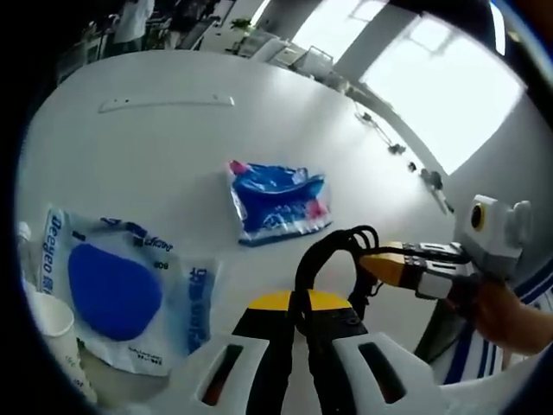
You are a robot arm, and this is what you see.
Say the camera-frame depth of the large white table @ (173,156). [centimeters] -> 19.1 cm
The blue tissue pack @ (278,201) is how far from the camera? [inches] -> 8.4 in
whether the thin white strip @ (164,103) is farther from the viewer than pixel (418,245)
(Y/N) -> Y
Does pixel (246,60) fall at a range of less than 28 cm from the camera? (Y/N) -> N
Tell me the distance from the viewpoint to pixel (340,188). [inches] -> 12.9 in
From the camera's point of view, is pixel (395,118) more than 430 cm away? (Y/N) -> N
